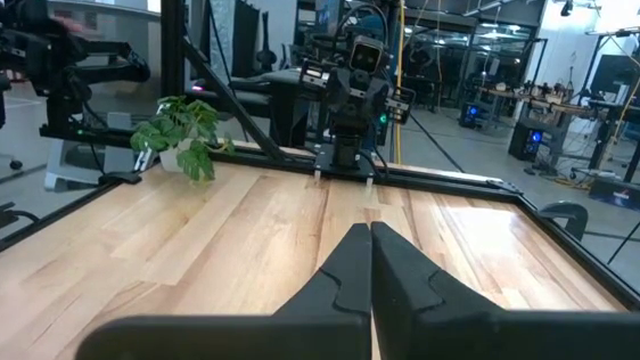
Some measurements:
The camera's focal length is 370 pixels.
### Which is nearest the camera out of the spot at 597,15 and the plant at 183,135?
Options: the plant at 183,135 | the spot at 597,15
the plant at 183,135

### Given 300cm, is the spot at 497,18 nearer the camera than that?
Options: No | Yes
No

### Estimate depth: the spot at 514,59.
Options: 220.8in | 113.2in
220.8in

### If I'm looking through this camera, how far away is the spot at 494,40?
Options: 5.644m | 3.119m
5.644m

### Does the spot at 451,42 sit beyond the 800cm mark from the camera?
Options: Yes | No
No

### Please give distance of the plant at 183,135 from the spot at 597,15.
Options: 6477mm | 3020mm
6477mm

